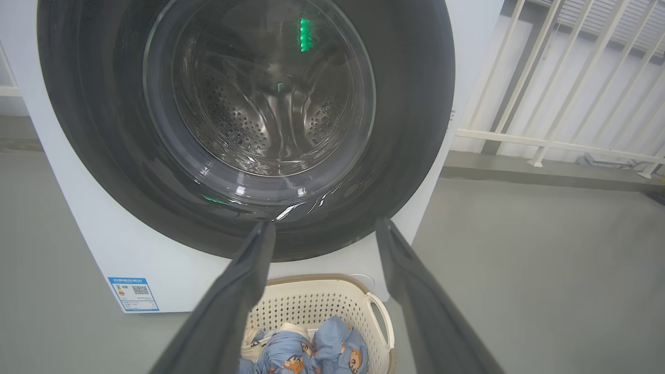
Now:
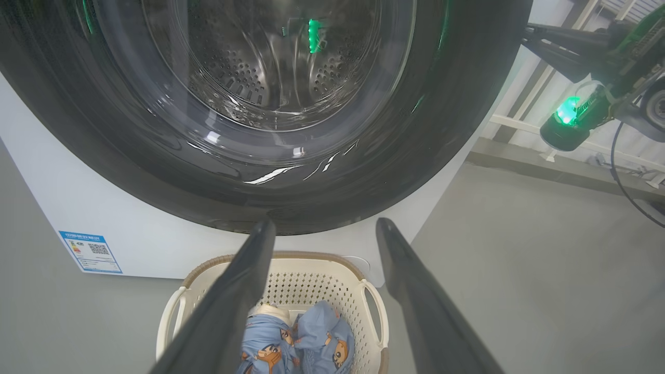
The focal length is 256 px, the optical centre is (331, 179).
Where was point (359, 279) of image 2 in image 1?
[365, 293]
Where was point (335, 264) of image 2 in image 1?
[342, 282]
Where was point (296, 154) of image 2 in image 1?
[300, 193]
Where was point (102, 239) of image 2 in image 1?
[144, 280]
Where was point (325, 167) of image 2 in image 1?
[321, 202]
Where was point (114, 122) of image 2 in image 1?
[162, 185]
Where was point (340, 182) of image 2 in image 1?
[337, 211]
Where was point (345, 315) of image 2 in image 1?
[356, 328]
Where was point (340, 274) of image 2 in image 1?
[348, 291]
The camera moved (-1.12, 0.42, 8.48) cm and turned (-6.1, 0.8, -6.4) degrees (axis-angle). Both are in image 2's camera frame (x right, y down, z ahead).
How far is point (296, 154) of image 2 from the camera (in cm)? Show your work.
Match in image 1: (300, 193)
Lens distortion: small
Corrected for the turn = (300, 193) rotated by (6.1, -0.8, 6.4) degrees = (297, 162)
Parallax in y = 162 - 154 = 8 px, too small to triangulate
Estimated depth: about 33.8 cm
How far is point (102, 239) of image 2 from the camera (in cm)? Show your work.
Match in image 1: (144, 280)
Lens distortion: too large to triangulate
Estimated depth: about 37.9 cm
